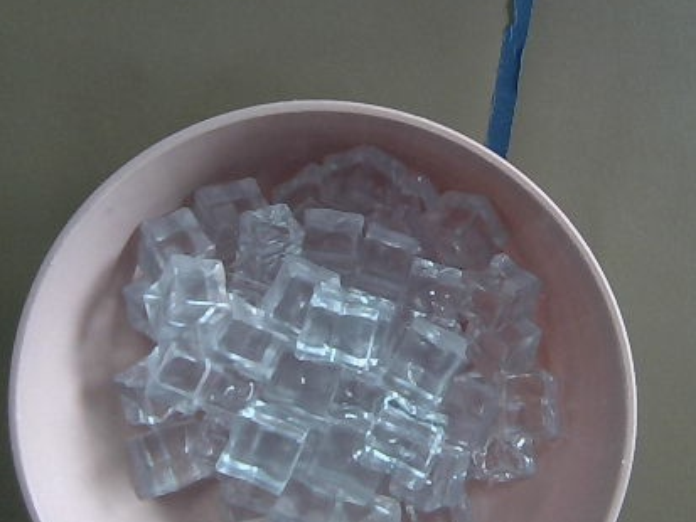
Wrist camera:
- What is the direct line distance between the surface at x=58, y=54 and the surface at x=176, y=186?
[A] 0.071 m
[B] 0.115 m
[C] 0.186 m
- [B]
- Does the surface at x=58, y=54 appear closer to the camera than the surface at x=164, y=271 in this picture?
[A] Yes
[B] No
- [B]
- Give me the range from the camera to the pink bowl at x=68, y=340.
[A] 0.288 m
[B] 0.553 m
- [A]
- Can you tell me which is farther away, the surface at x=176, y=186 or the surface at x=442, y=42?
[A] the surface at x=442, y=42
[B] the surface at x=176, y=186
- [A]
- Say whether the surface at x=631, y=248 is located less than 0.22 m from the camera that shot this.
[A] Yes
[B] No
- [B]
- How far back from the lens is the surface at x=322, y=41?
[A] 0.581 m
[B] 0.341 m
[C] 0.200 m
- [B]
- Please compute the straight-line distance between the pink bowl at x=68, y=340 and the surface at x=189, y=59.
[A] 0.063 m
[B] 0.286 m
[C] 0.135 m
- [C]
